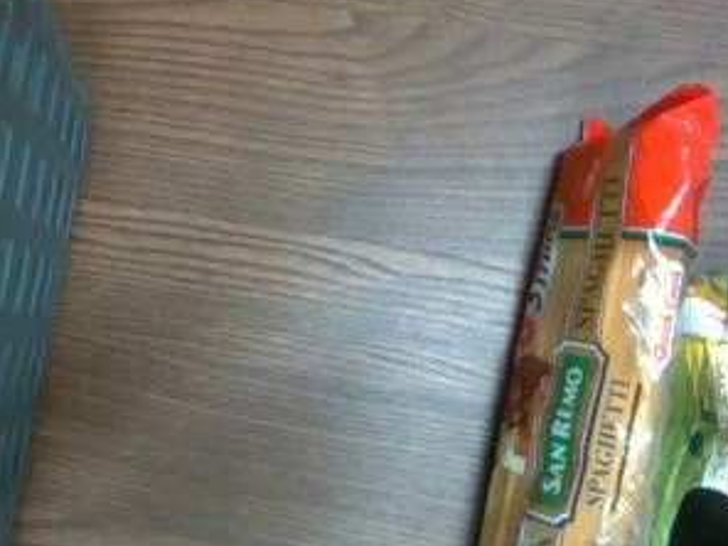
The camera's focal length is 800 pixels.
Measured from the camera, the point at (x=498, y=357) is 16.4 inches away.
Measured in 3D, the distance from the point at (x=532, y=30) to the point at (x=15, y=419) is 12.8 inches.
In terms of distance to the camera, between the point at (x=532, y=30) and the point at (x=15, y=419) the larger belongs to the point at (x=532, y=30).
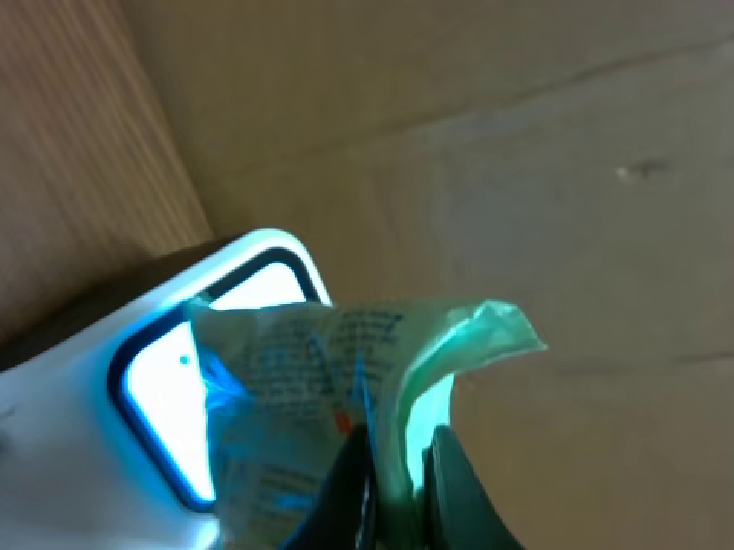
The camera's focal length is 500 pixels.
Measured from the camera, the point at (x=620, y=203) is 8.7 inches away.
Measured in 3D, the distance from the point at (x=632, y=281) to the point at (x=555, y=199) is 2.2 inches.
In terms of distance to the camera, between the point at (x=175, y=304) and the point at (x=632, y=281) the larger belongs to the point at (x=632, y=281).
